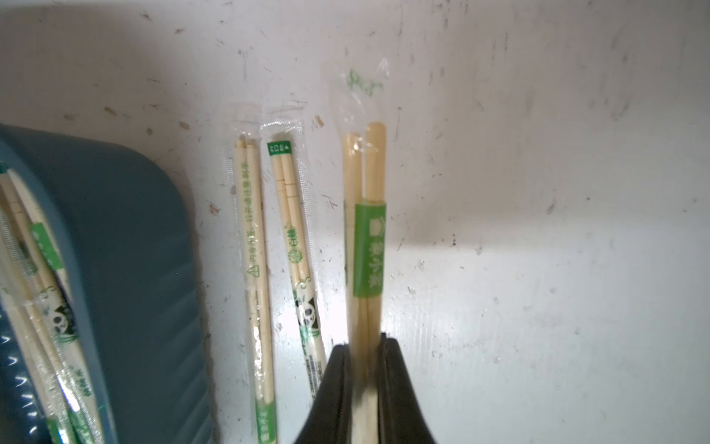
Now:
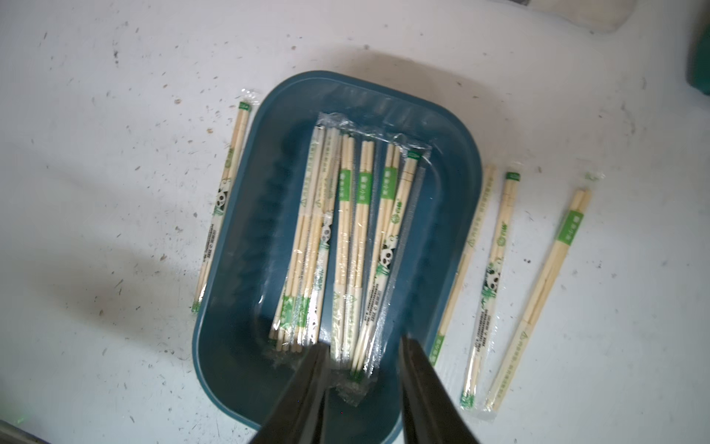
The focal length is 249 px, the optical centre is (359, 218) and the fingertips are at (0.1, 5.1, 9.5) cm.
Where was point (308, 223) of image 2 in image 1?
[19, 320]
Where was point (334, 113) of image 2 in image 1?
out of view
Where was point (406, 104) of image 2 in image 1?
out of view
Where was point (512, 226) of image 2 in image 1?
[308, 226]
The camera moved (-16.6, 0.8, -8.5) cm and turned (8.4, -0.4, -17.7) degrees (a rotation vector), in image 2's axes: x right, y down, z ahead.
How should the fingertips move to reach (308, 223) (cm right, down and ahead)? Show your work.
Same point in image 1: (19, 320)
Lens distortion: small
With the camera's turn undone = (19, 320) rotated by (-8.4, 0.4, 17.7) degrees = (-11, 248)
Shift in x = -11 − 308 = -319 px
Pixels from centre = -11 − 359 = -370 px
Depth = (focal length × move right − pixels from centre × move ahead) / shift = (249 × (-16.6) − (-370) × (-8.5)) / (-319) = (-4133.4 − 3145) / (-319) = -7278.4 / (-319) = 22.8 cm
Right of the camera = (x − centre x) × depth / focal length = (308 − 359) × 22.8 / 249 = -4.7 cm
Down from the camera = (y − centre y) × depth / focal length = (223 − 218) × 22.8 / 249 = 0.5 cm
From the fingertips = (right, down, depth) − fingertips = (-4.7, 0.5, 22.8) − (0.1, 5.1, 9.5) = (-4.8, -4.6, 13.3) cm
Between the fingers? no
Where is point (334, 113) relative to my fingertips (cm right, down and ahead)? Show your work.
Same point in image 1: out of view, so can't triangulate
Depth ≈ 21.1 cm
Right of the camera ≈ -2.2 cm
Down from the camera ≈ -8.3 cm
From the fingertips = (right, down, depth) − fingertips = (-2.2, -8.3, 21.1) − (0.1, 5.1, 9.5) = (-2.3, -13.4, 11.6) cm
Between the fingers? no
